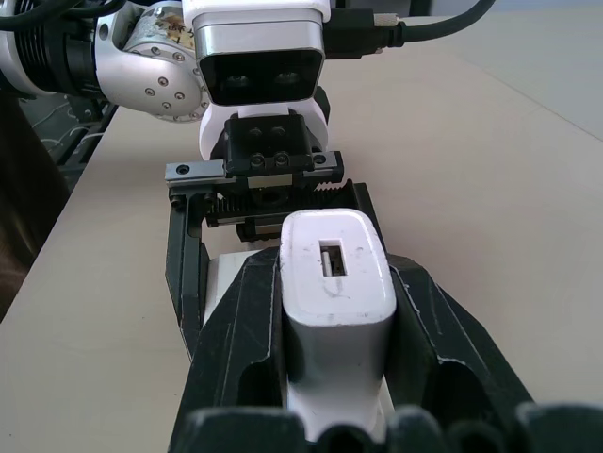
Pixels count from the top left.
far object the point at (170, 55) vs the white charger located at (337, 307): the point at (170, 55)
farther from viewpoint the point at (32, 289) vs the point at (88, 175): the point at (88, 175)
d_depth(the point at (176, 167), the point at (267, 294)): 8 centimetres
